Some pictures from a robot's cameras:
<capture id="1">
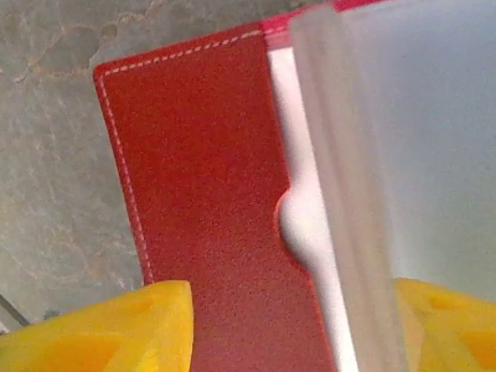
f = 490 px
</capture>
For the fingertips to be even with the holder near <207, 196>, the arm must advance 41 mm.
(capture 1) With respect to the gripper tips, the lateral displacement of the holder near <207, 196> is 22 mm to the left.
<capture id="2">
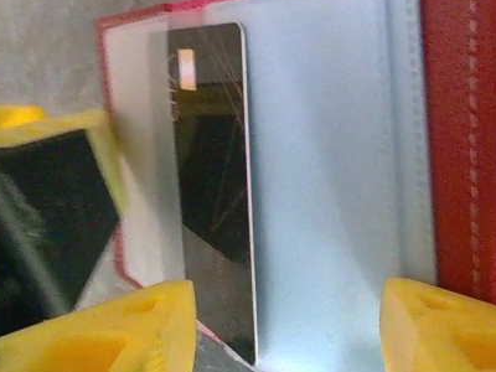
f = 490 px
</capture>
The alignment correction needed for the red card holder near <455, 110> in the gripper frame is 28 mm to the right and 38 mm up.
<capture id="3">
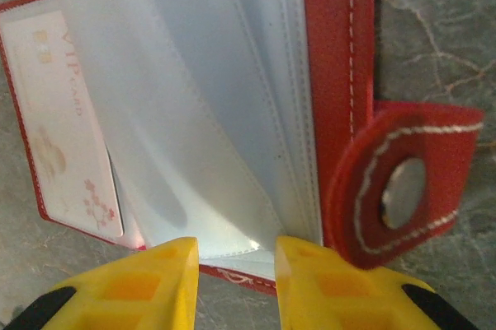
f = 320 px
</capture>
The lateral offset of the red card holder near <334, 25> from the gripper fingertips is 21 mm to the right.
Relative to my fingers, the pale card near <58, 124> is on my left.
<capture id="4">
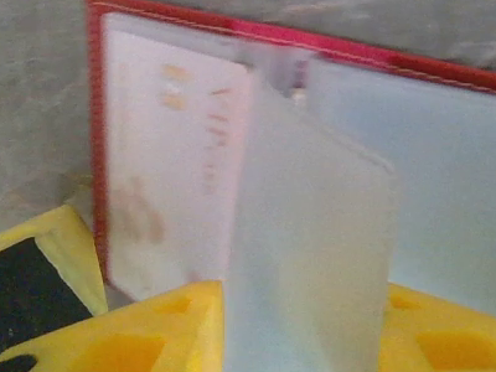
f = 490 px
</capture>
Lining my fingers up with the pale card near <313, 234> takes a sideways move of 5 mm to the right.
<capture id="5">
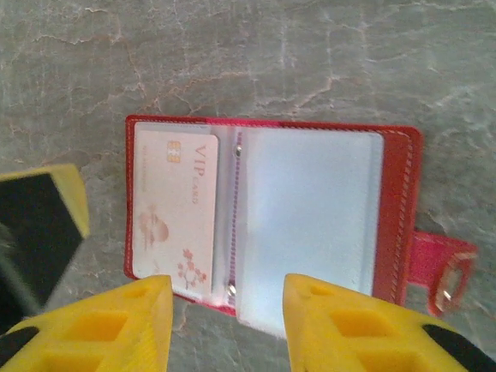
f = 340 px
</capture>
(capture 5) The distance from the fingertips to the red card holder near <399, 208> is 78 mm.
